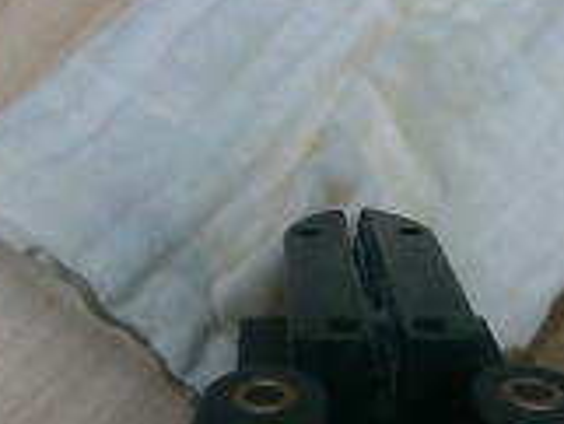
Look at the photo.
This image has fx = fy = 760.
Operator: How far from the camera would you say the cloth near (537, 61) is, in meters?
Robot: 0.118 m
Operator: depth of the surface at (446, 145)
(in meters)
Robot: 0.114 m
Operator: Who's closer to the camera, the surface at (169, 54) or the surface at (145, 212)?
Robot: the surface at (145, 212)
Operator: Depth estimate for the surface at (201, 310), please. (in meters)
Robot: 0.099 m
Operator: What's the depth to the surface at (117, 327), in meters?
Robot: 0.110 m
Operator: How far is it from the cloth near (537, 61) over to the surface at (117, 327), in meters?
Robot: 0.075 m
Operator: Depth of the surface at (327, 208) from the viewer, in meters?
Robot: 0.110 m
